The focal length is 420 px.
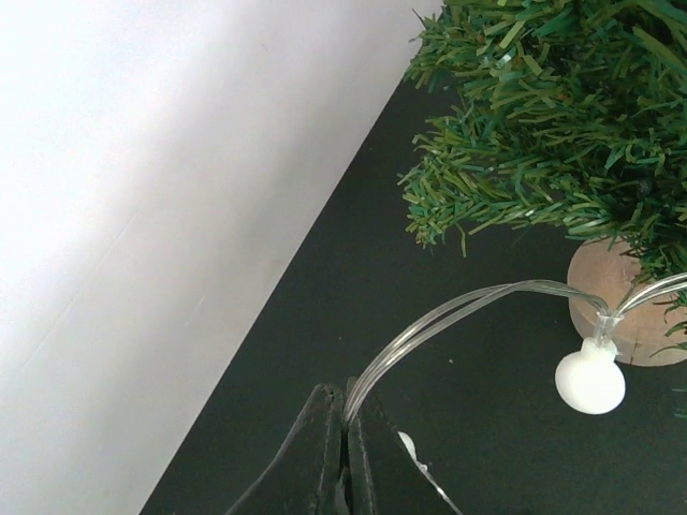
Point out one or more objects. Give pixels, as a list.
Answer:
- white bulb (589,380)
- light string (451,318)

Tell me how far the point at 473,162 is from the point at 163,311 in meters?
0.323

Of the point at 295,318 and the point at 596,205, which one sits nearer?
the point at 596,205

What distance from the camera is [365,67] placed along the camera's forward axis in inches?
20.55

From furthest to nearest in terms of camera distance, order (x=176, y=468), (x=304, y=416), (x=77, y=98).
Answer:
(x=176, y=468) → (x=77, y=98) → (x=304, y=416)

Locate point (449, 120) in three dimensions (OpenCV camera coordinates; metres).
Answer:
(0.050, -0.067, 0.201)

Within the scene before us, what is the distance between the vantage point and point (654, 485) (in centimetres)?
27.5

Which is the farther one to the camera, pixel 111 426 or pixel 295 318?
pixel 295 318

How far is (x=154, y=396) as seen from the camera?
420 millimetres

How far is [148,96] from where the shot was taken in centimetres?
34.0

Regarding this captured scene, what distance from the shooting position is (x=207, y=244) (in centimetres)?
42.1

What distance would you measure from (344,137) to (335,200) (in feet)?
0.257

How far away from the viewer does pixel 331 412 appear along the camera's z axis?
7.6cm

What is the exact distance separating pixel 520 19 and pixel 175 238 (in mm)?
343

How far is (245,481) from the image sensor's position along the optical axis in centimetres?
40.7

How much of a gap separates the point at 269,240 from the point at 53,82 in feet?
0.809

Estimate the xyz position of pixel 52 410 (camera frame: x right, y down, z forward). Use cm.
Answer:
(-24.4, 12.5, 34.8)

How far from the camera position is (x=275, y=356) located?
1.508 ft
